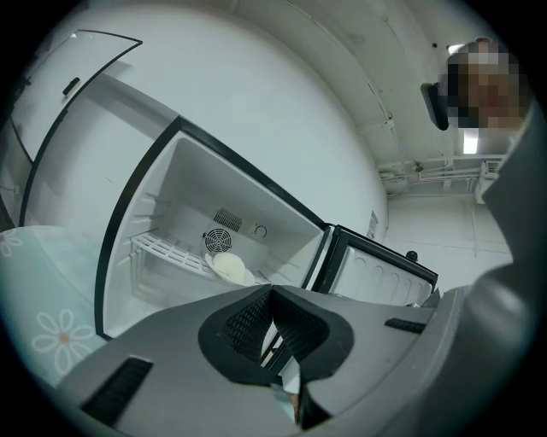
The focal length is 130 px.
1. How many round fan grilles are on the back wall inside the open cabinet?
one
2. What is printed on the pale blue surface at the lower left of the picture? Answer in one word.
flower
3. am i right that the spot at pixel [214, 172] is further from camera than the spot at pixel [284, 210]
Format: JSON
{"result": false}
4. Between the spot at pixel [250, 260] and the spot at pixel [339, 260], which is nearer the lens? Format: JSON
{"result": "spot at pixel [339, 260]"}
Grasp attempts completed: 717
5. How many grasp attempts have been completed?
717 grasp attempts
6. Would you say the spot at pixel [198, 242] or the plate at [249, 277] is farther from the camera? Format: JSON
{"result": "spot at pixel [198, 242]"}
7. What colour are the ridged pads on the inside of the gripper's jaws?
black
